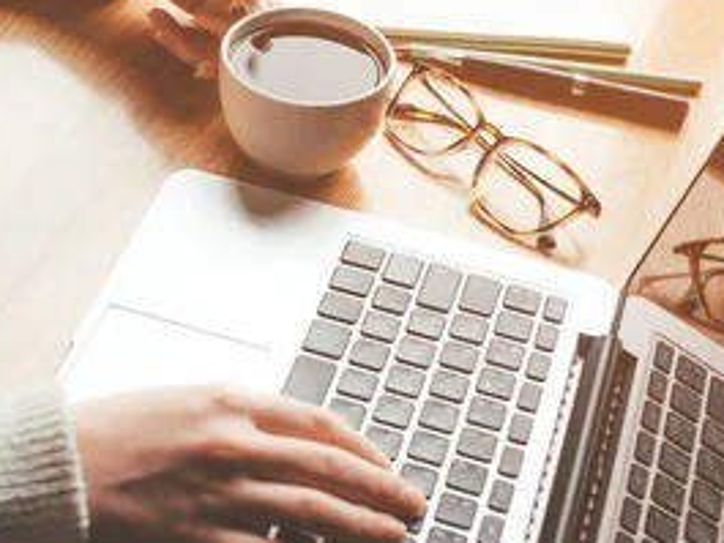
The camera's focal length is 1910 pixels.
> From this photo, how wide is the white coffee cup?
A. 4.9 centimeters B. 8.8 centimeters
B
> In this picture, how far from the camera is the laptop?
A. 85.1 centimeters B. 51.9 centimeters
A
